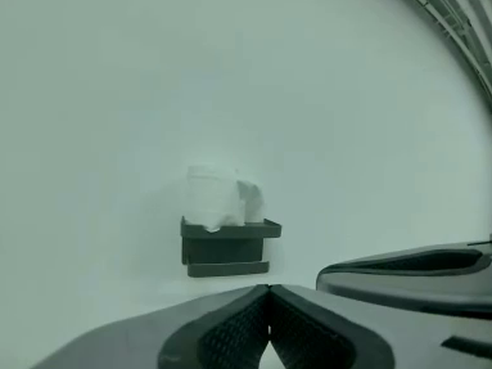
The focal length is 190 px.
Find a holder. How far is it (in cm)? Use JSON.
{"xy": [228, 248], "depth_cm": 38.4}
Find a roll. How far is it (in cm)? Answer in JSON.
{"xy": [219, 197], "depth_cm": 28.5}
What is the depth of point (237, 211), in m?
0.31
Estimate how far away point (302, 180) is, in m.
0.47
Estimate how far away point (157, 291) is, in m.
0.34
